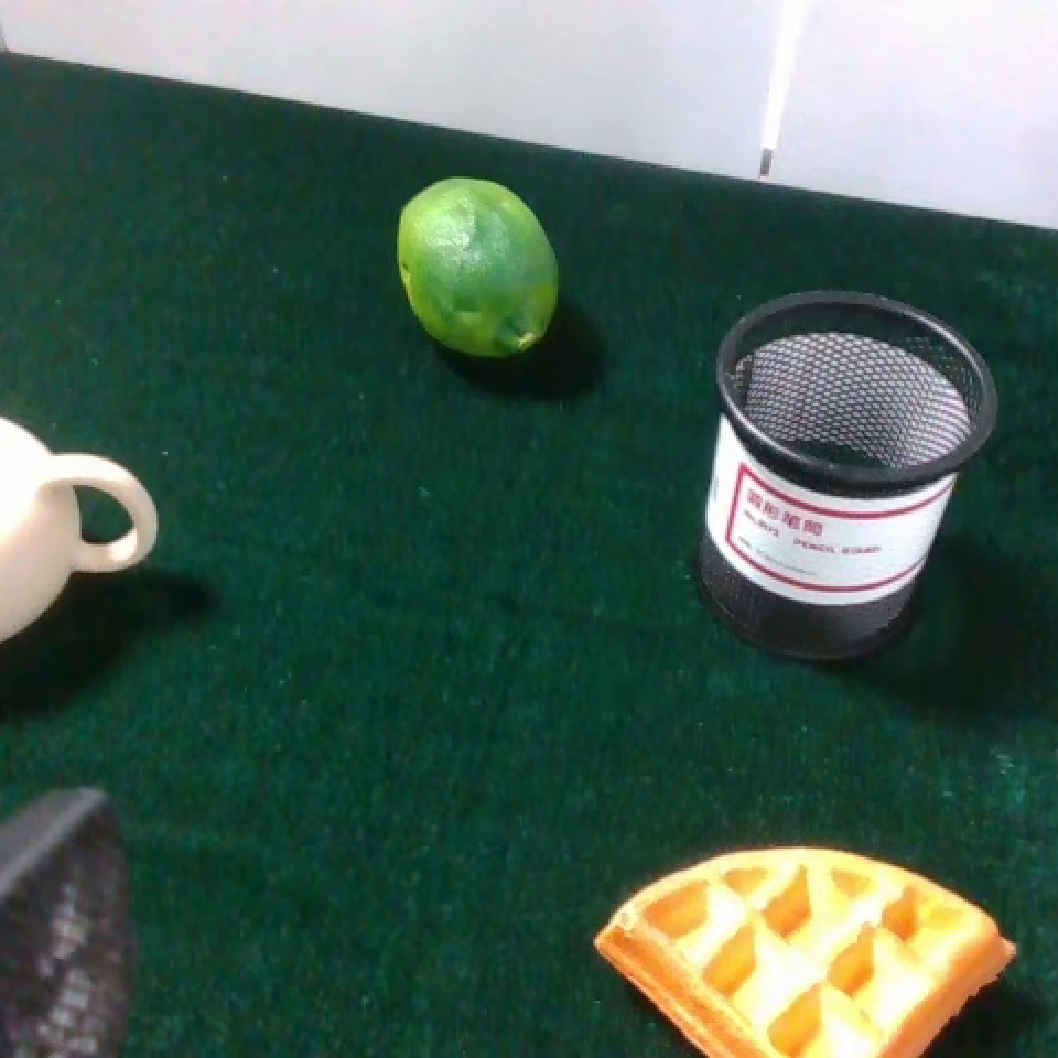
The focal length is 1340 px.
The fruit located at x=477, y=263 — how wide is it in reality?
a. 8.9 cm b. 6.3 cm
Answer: b
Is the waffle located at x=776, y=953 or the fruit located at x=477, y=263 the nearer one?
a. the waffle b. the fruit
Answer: a
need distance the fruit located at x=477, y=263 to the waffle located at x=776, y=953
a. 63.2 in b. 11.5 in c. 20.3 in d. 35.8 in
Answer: b
